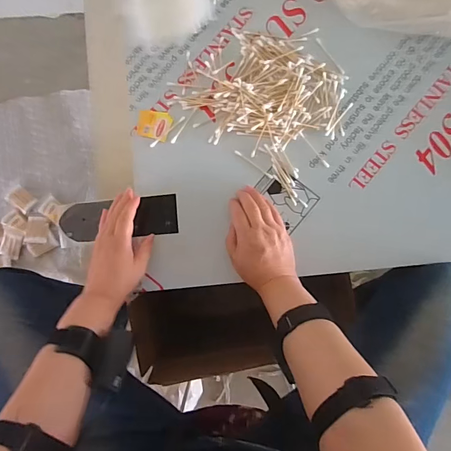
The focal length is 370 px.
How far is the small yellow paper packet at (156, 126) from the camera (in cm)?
58.0
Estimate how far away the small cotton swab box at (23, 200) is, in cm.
102.6
